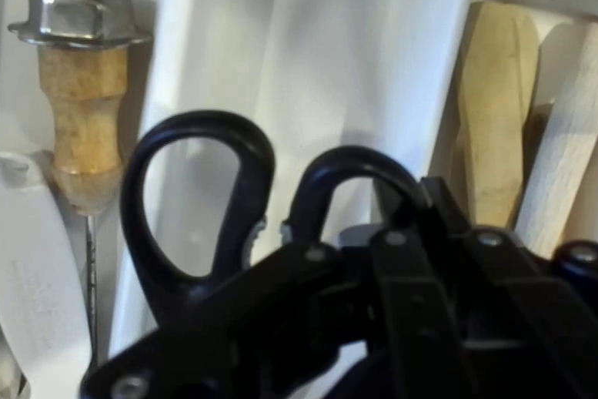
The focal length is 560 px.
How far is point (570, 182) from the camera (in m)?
0.213
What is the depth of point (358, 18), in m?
0.229
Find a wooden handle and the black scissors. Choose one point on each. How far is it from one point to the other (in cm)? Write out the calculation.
Wooden handle: pixel (81, 74), depth ≈ 19.0 cm
Black scissors: pixel (174, 290), depth ≈ 16.8 cm
Gap in the image plane ≈ 7.6 cm
Depth gap = 19.0 - 16.8 = 2.2 cm
Distance = √(gap in the image plane² + depth gap²) = √(7.6² + 2.2²) = 7.9 cm
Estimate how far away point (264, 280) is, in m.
0.111
